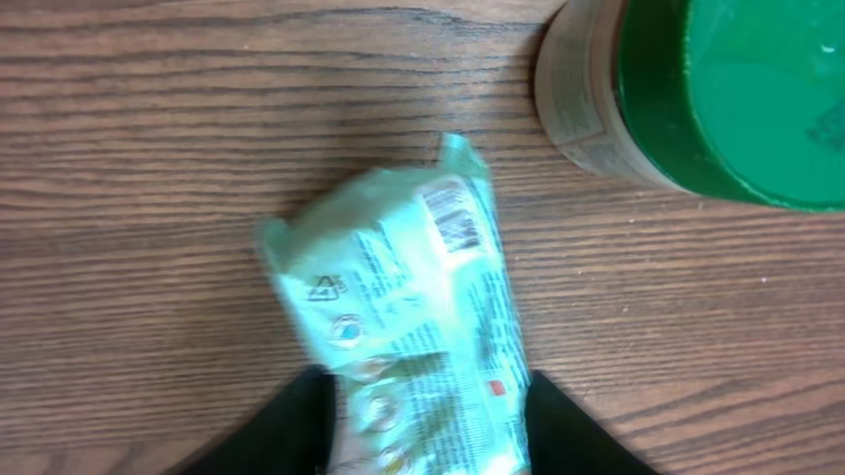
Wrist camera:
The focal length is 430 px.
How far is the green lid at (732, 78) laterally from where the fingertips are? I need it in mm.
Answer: Right 55mm
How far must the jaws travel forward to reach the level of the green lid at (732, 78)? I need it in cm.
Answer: 0.8cm
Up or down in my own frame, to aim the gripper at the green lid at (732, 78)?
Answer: Up
